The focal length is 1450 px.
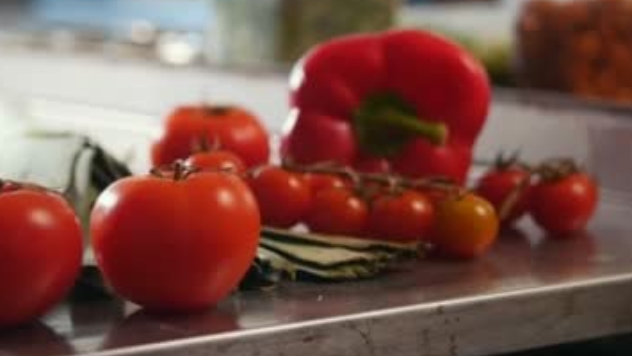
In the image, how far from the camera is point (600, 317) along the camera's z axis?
0.93 m

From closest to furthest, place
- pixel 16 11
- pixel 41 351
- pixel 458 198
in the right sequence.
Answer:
pixel 41 351 < pixel 458 198 < pixel 16 11

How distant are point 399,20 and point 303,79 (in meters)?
0.49

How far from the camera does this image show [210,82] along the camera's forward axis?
1661 mm

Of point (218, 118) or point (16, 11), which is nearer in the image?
point (218, 118)

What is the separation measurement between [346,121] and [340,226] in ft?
0.56

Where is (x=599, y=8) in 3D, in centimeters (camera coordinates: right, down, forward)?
(28, -17, 145)

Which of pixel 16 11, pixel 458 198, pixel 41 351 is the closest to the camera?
pixel 41 351

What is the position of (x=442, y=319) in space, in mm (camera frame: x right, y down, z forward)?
(74, 83, 856)

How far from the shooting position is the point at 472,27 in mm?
1696

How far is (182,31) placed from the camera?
7.84 ft

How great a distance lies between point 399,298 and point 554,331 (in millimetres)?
110

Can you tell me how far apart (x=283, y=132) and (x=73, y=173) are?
18 centimetres

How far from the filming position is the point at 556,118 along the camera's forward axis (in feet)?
4.37

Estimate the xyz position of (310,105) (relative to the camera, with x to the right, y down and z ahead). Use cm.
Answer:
(0, -6, 112)

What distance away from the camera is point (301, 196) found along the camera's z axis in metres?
0.97

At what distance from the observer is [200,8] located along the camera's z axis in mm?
3082

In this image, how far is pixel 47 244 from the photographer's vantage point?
767 millimetres

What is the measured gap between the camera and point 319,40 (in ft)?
5.22

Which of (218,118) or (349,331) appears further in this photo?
(218,118)

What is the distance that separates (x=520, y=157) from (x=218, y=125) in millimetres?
380

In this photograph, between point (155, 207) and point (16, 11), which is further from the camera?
point (16, 11)

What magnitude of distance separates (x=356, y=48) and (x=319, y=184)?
158 millimetres
